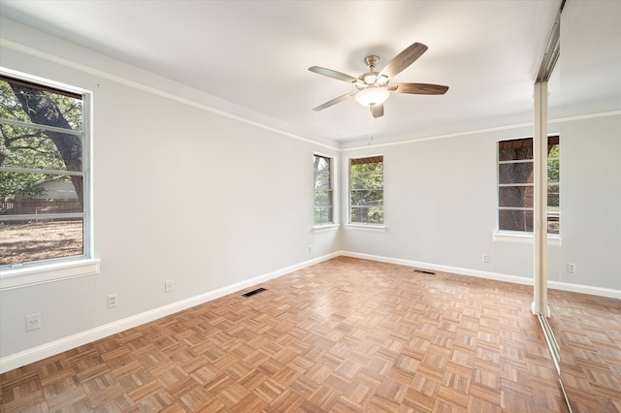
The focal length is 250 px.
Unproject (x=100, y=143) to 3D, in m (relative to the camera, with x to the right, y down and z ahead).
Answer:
(-1.95, -0.58, 2.35)

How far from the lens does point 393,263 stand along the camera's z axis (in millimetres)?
5094

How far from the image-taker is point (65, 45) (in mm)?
2174

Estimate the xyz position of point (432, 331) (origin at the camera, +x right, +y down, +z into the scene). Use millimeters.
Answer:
(1194, 1223, 2490)

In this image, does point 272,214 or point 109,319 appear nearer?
point 109,319

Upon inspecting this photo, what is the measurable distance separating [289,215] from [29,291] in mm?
3166

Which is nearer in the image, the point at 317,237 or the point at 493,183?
the point at 493,183

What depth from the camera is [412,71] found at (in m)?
2.62

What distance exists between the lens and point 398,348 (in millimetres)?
2197

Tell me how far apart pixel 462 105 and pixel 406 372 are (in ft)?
11.3

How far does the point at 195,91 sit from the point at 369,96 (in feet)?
6.92

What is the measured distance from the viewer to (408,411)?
154 centimetres

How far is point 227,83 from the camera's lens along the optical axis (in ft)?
9.59

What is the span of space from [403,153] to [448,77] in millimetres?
2256

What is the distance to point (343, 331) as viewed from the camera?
2506 mm

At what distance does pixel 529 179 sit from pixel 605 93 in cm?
326

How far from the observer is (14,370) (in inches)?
75.4

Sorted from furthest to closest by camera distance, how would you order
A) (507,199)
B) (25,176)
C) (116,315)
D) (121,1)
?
1. (507,199)
2. (116,315)
3. (25,176)
4. (121,1)

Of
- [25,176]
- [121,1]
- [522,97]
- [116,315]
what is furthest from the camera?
[522,97]

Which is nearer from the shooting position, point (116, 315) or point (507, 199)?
point (116, 315)

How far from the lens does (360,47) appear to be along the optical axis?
2.20 meters

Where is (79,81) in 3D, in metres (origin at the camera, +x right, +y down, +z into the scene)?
(-2.05, -1.10, 2.25)

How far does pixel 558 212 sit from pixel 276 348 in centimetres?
257
